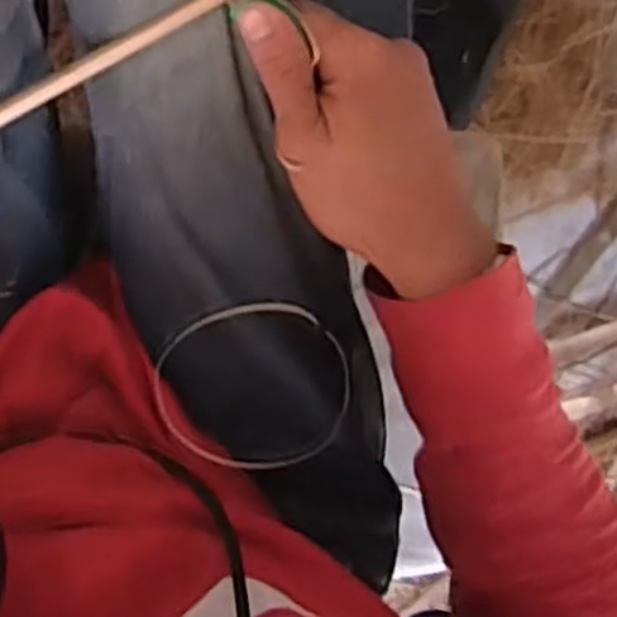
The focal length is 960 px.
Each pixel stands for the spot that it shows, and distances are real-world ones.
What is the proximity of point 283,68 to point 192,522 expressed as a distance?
209 mm

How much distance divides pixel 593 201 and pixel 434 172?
540mm

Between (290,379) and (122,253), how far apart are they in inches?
4.46

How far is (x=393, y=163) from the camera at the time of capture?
41.2 cm

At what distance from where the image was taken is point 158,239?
1.505 ft

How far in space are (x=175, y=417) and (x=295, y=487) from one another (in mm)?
75

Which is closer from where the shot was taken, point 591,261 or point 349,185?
point 349,185

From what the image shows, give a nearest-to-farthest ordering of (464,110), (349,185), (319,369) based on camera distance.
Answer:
(349,185), (319,369), (464,110)

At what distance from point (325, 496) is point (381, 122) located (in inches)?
8.34

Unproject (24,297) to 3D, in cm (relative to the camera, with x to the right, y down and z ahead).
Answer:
(-14.9, -0.6, 49.2)

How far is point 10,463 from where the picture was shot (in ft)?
1.528

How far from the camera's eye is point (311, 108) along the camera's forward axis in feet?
1.337

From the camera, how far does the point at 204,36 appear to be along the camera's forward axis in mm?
414

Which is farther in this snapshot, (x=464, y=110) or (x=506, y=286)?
(x=464, y=110)

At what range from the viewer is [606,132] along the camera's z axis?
0.901 m

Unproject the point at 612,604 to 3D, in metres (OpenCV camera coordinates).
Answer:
(0.132, 0.129, 0.446)

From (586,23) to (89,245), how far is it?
53.4 centimetres

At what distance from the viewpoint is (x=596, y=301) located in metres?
0.938

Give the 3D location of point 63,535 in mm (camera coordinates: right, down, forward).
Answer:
(-113, 104, 440)

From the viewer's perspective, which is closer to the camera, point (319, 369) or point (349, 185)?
point (349, 185)

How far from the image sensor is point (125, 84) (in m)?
0.423

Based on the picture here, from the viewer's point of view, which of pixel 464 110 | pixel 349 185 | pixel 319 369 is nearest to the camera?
pixel 349 185

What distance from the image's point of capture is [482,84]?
858 mm
